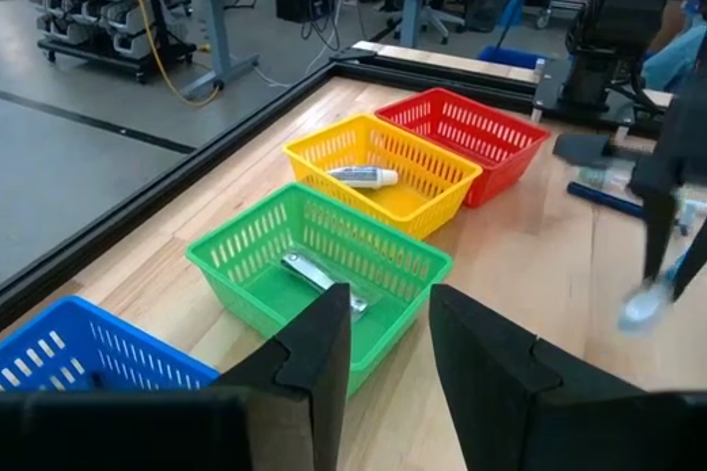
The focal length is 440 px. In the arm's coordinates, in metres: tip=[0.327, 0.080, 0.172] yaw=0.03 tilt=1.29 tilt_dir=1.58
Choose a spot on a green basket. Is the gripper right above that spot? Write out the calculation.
Green basket: at (323, 259)
Going straight down, the gripper lands: below the picture
Gap right in the picture ≈ -0.028 m
Gap up in the picture ≈ 0.208 m
Picture right, in the arm's axes = (cos(yaw), sin(yaw)) = (cos(0.03), sin(0.03)) = (1.000, 0.030)
Picture up, in the arm's axes = (-sin(yaw), cos(yaw)) = (-0.030, 1.000)
Move = gap right * picture right + gap up * picture up = -0.028 * (1.000, 0.030) + 0.208 * (-0.030, 1.000) = (-0.034, 0.207) m
Goal = tip + move = (0.327, 0.080) + (-0.034, 0.207) = (0.293, 0.287) m
Distance to move = sqrt((-0.034)^2 + 0.207^2) = 0.210 m
Lined up (within 0.02 m)? 0.210 >= 0.02, so no
